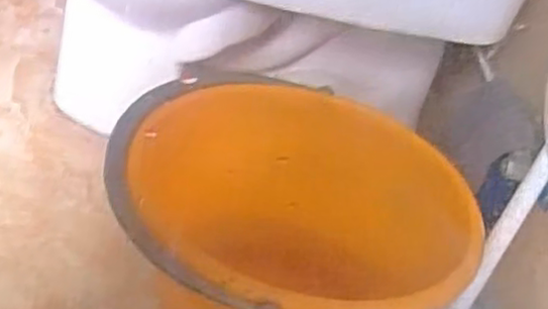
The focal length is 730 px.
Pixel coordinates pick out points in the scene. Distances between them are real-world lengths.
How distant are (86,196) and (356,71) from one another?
0.46 metres

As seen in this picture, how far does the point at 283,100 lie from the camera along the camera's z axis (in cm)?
82.3

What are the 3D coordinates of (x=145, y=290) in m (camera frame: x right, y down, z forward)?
(-0.162, 0.171, 0.904)

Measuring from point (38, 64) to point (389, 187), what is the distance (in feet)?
2.09

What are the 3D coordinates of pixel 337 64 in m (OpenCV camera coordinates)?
(0.096, -0.140, 1.153)

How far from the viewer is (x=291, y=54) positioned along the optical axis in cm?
113.5

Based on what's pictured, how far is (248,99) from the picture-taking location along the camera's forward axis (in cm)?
82.0

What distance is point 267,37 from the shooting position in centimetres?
110.7

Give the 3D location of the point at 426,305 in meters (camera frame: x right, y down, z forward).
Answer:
(0.129, 0.130, 0.652)

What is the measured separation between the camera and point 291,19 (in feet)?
3.50

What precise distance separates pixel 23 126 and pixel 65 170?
0.11 meters

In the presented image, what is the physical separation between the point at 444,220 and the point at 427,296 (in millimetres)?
236

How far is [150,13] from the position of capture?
0.96 m

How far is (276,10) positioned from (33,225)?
440 millimetres

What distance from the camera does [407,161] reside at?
0.85 m

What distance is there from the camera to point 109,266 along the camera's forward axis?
0.94 m

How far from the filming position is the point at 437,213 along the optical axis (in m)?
0.88

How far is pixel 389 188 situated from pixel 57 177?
0.48 m
